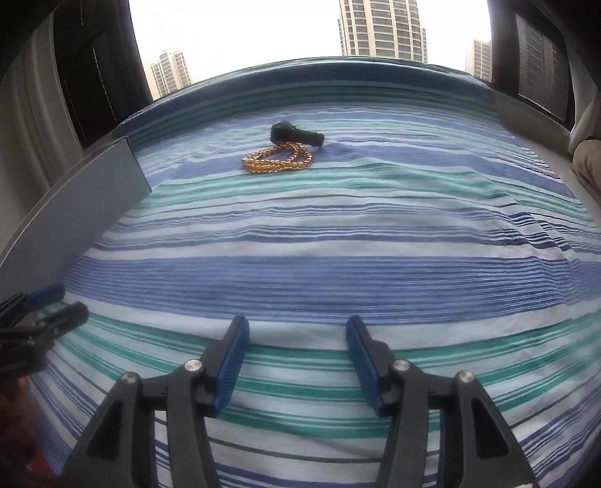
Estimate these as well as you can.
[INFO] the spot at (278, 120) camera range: 17 in
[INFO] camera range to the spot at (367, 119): 14 in
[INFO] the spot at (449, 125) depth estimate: 14 in
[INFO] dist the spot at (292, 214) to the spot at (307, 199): 1 in
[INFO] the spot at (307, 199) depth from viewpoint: 8 in
